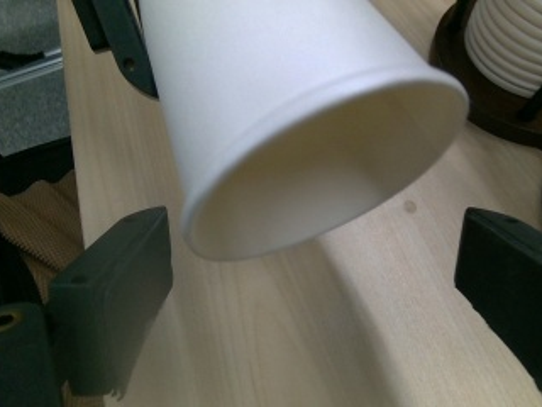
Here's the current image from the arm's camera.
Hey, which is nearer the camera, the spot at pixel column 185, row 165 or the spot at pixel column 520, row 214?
the spot at pixel column 185, row 165
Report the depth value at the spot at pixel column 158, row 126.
roughly 20.1 centimetres
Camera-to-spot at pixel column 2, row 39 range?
roughly 117.8 centimetres
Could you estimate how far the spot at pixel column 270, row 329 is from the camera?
roughly 15.2 centimetres
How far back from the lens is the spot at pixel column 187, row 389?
roughly 14.5 centimetres
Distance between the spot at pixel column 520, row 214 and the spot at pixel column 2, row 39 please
roughly 149.4 centimetres
